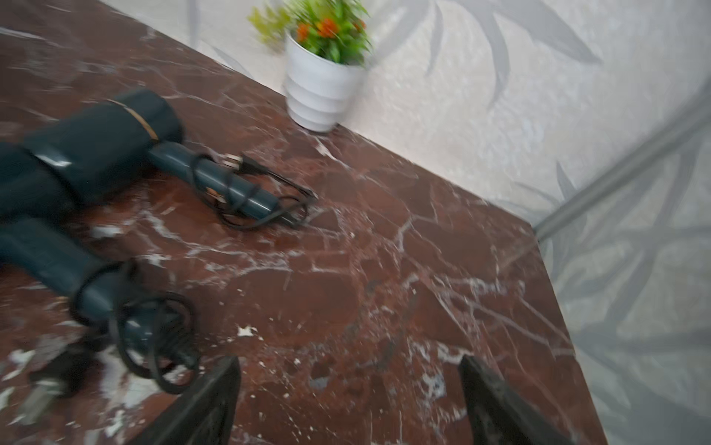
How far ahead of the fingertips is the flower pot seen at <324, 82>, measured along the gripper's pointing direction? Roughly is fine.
36 cm more.

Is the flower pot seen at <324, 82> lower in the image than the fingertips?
No.

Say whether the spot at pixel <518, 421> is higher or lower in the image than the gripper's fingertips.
The spot at pixel <518, 421> is lower in the image.

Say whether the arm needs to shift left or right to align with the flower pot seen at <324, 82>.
It's left for the flower pot seen at <324, 82>.

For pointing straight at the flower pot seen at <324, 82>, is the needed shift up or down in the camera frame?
The answer is up.

